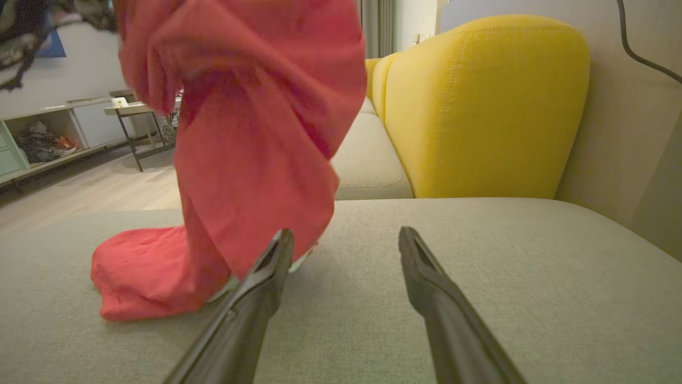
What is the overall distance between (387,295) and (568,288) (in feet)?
0.624

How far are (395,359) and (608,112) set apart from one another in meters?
0.582

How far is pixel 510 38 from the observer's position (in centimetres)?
49.0

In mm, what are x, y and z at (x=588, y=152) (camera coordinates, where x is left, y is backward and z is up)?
(-486, -509, 78)

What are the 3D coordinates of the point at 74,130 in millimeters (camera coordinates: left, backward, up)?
(2105, -2051, 491)

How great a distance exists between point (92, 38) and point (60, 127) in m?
1.094

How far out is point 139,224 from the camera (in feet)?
1.477

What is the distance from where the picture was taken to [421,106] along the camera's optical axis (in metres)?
0.653

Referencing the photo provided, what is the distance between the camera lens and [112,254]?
0.305 metres

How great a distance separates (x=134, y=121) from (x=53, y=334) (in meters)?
3.037

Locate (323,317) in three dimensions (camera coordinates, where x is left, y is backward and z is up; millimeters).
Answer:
(16, -241, -119)

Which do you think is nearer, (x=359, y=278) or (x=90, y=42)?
(x=359, y=278)

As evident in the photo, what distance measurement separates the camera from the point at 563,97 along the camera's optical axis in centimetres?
50.3

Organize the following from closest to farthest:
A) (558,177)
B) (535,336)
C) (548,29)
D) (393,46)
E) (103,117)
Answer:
(535,336), (548,29), (558,177), (103,117), (393,46)

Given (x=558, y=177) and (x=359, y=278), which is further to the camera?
(x=558, y=177)

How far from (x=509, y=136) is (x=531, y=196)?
0.157 meters

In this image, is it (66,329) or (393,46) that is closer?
(66,329)

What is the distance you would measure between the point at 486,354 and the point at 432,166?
1.943 feet

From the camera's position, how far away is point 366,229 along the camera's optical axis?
374 millimetres

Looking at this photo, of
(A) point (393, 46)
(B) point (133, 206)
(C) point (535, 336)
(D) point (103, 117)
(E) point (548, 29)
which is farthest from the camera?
(A) point (393, 46)

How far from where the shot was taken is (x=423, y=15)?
1.907 m

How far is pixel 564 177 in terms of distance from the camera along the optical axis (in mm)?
569

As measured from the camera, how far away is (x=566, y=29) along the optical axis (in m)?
0.487
